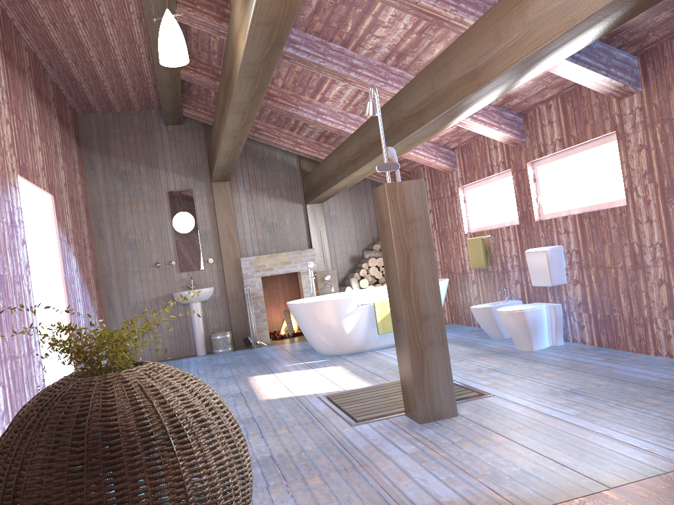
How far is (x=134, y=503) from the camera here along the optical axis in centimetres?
182

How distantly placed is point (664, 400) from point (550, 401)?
622mm

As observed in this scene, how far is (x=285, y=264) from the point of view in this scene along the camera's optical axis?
868 cm

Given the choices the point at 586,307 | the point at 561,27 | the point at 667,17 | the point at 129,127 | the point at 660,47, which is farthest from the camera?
the point at 129,127

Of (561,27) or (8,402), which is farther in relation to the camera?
(8,402)

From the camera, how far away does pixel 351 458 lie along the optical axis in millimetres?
3094

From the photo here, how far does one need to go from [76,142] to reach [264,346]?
3.78 meters

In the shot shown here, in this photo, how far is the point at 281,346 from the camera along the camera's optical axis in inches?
315

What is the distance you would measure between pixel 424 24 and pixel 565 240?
90.7 inches

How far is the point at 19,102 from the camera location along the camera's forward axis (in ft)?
17.2

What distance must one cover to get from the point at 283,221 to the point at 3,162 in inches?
186

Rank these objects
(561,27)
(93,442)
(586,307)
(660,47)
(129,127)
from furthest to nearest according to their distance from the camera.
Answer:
(129,127) → (586,307) → (660,47) → (561,27) → (93,442)

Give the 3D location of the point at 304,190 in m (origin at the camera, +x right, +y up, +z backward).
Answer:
(-0.50, 0.95, -8.90)

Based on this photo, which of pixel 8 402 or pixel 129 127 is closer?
pixel 8 402

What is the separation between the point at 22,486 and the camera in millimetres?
1812

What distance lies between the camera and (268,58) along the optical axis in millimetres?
3916

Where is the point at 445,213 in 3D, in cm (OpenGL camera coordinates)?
(143, 52, -770)

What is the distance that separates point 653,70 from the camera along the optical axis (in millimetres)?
4080

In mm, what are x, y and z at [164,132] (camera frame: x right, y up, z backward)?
(-2519, 1758, -8542)

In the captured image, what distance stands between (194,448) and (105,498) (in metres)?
0.31

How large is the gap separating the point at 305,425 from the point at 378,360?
7.04 feet

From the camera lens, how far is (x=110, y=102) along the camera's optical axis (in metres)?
7.96

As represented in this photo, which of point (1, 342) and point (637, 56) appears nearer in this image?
point (1, 342)
